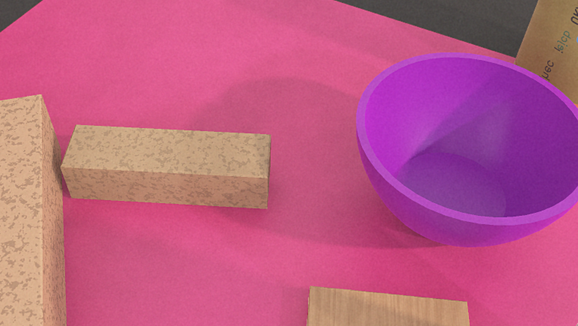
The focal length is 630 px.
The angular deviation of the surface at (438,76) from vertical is 14°.
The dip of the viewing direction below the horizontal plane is 50°.
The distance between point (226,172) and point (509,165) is 136 mm.
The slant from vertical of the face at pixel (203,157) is 90°.
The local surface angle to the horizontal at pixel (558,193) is 69°.
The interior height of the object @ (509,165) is 45 mm.
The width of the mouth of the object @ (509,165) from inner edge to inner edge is 92 mm.
